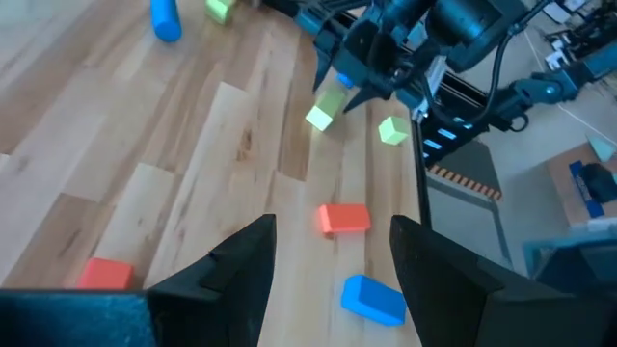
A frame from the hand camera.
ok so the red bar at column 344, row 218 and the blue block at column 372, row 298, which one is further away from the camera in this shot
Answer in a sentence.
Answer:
The red bar is farther.
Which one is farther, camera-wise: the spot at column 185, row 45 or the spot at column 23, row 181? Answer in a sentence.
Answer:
That would be the spot at column 185, row 45.
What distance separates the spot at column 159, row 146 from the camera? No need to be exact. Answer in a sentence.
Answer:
I'd say 32 cm.
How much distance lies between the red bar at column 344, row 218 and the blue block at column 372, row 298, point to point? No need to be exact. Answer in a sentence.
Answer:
The distance is about 9 cm.
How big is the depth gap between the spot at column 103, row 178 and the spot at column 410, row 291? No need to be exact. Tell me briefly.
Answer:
Estimated 19 cm.
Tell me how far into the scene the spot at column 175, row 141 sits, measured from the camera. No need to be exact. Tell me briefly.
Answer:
Maybe 33 cm.
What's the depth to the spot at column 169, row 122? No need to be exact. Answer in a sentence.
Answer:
I'd estimate 34 cm.
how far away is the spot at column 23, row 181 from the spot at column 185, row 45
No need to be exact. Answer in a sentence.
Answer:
My estimate is 24 cm.
